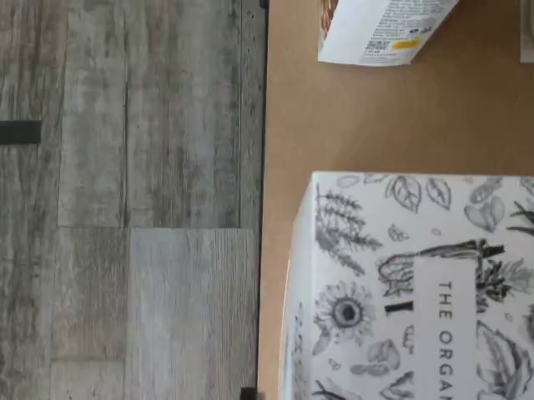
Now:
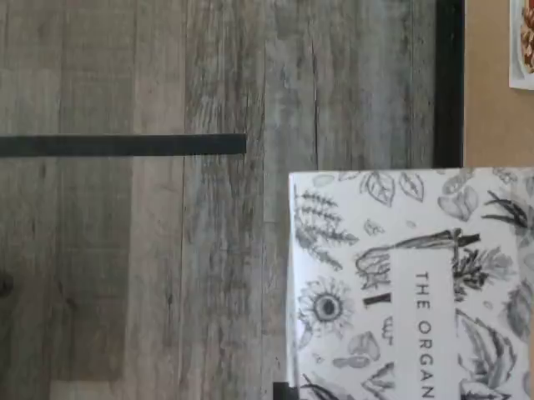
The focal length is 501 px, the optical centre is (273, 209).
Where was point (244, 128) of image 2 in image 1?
[40, 114]
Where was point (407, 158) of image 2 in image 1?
[234, 151]
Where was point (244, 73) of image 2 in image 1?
[41, 50]
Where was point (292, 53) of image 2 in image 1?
[100, 27]
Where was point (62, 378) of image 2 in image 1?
out of view
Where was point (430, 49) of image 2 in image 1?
[262, 25]
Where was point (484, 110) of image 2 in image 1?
[288, 87]
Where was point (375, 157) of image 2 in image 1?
[196, 149]
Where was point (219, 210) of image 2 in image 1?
[5, 211]
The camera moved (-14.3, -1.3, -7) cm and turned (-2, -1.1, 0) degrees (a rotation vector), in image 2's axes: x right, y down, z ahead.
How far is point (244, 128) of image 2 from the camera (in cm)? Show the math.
Same point in image 1: (40, 114)
Lens distortion: small
Corrected for the turn = (40, 114) rotated by (2, 1.1, 0) degrees = (50, 97)
Shift in x = 50 - 244 = -194 px
Pixels from centre = 50 - 273 = -223 px
Depth = (focal length * move right - pixels from centre * move ahead) / shift = (501 * (-14.3) - (-223) * (-7)) / (-194) = (-7164.3 - 1561) / (-194) = -8725.3 / (-194) = 45.0 cm
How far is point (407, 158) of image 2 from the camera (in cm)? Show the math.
Same point in image 1: (234, 151)
Lens distortion: small
Corrected for the turn = (234, 151) rotated by (2, 1.1, 0) degrees = (244, 133)
Shift in x = 244 - 407 = -163 px
Pixels from centre = 244 - 273 = -29 px
Depth = (focal length * move right - pixels from centre * move ahead) / shift = (501 * (-14.3) - (-29) * (-7)) / (-163) = (-7164.3 - 203) / (-163) = -7367.3 / (-163) = 45.2 cm
